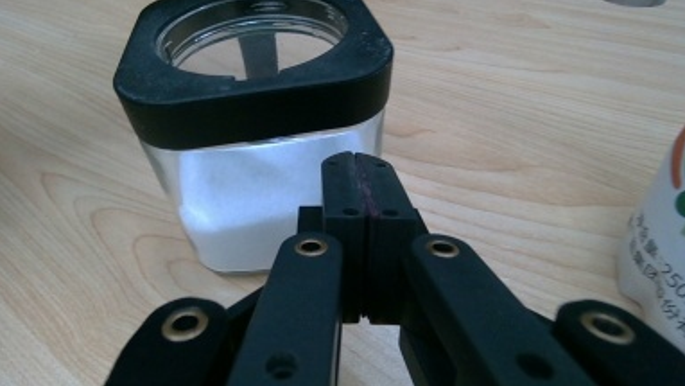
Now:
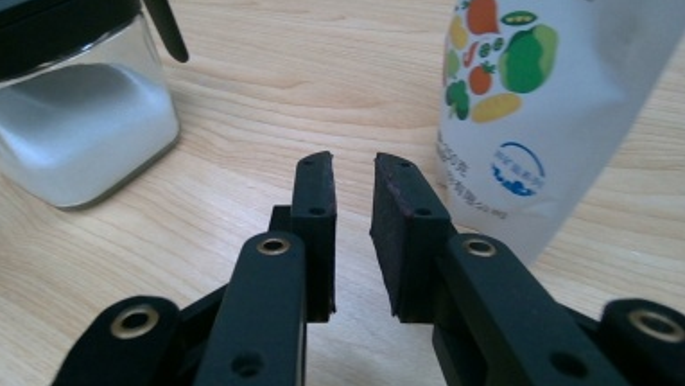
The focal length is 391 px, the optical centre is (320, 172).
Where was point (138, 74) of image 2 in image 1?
hidden
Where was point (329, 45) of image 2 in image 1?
[447, 83]
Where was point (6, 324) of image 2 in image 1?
out of view
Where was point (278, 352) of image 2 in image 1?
on the gripper
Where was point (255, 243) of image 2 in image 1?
on the gripper
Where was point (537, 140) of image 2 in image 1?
out of view
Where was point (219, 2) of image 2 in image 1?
hidden
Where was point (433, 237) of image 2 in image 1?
on the gripper
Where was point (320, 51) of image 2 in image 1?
[437, 90]
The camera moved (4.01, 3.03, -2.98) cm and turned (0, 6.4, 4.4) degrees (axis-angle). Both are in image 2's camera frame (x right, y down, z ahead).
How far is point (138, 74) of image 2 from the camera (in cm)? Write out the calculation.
In image 1: hidden, so can't triangulate
Depth ~ 17.2 cm
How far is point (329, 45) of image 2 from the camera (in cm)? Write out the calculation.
In image 1: (447, 83)
Lens distortion: small
Corrected for the turn = (447, 83) rotated by (0, -6.4, -4.4) degrees = (393, 78)
Disparity in x = 393 - 329 = 64 px
Pixels from centre = 393 - 320 = 73 px
Depth = (focal length * move right - pixels from centre * move ahead) / disparity = (391 * 4.01 - 73 * (-2.98)) / 64 = (1567.91 - (-217.54)) / 64 = 1785.45 / 64 = 27.9 cm
